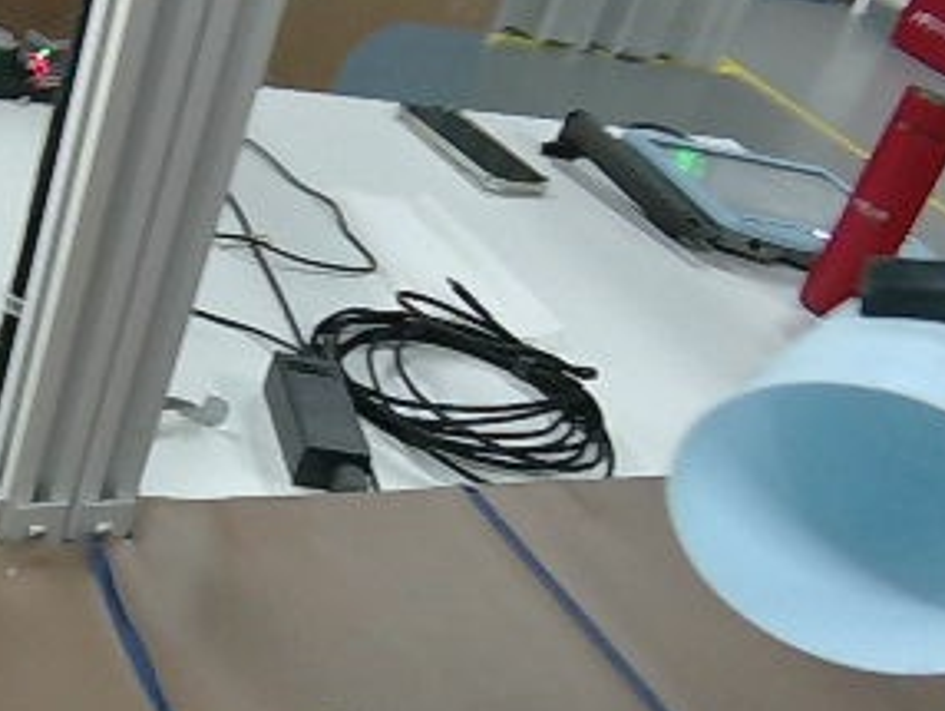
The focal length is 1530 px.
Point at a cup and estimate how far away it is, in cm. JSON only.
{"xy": [870, 501], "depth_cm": 39.3}
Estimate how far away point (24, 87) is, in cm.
126.2
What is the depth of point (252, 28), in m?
0.56
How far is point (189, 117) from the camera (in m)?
0.57
